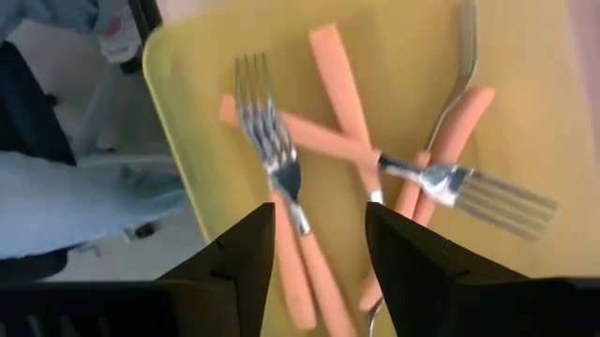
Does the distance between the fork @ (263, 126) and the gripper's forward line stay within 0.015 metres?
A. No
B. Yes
A.
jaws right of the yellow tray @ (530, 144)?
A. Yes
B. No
B.
